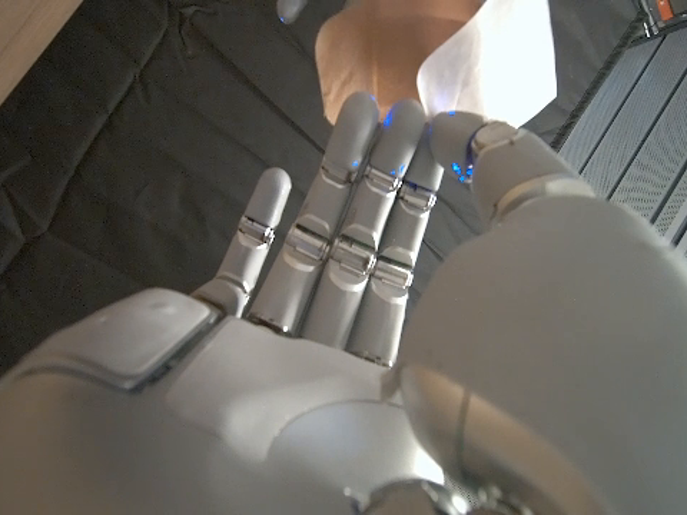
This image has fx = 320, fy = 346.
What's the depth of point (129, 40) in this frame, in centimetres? About 50.5 cm.
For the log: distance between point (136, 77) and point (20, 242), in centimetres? About 29.9 cm.
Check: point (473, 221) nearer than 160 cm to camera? Yes.
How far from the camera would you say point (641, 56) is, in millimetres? About 1762 mm.
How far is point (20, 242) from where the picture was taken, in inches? About 19.3 in.
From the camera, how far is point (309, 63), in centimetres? About 59.5 cm.
